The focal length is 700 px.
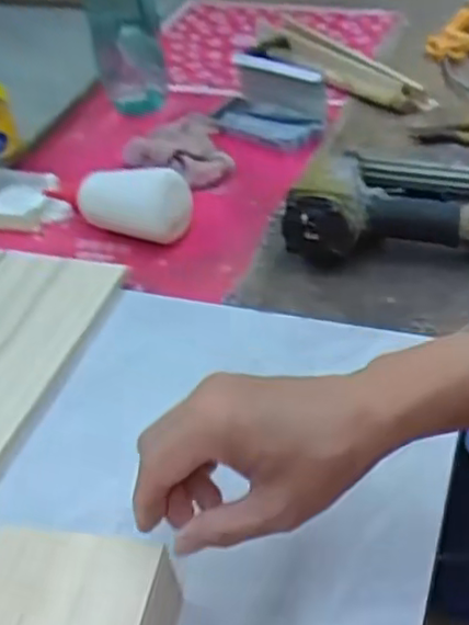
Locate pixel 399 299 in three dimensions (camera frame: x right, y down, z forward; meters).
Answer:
(0.138, -0.010, 0.587)

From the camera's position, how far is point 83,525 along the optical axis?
0.43 metres

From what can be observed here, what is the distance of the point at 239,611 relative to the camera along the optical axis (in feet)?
1.26

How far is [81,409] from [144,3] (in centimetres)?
51.2

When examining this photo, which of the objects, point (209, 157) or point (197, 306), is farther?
point (209, 157)

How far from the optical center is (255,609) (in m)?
0.38

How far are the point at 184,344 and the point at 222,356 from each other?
3.2 cm

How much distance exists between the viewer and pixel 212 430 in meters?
0.32

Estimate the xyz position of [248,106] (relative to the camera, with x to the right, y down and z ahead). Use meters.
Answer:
(0.019, -0.231, 0.854)

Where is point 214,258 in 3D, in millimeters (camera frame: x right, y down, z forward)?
(-17, -48, 670)

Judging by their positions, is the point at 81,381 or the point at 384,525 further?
the point at 81,381

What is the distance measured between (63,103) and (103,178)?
288 mm

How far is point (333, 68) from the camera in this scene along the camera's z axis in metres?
0.90

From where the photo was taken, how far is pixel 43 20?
3.466 ft

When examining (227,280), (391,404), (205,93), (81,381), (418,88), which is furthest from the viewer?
(205,93)

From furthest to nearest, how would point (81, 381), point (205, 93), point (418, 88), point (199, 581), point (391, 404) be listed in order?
point (205, 93), point (418, 88), point (81, 381), point (199, 581), point (391, 404)

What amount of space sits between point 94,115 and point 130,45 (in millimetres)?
90

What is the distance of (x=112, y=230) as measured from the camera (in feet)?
2.31

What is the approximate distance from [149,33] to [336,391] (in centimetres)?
64.8

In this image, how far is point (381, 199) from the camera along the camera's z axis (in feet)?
2.04

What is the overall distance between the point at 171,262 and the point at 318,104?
0.29 m

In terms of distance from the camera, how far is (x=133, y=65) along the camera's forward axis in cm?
92.0
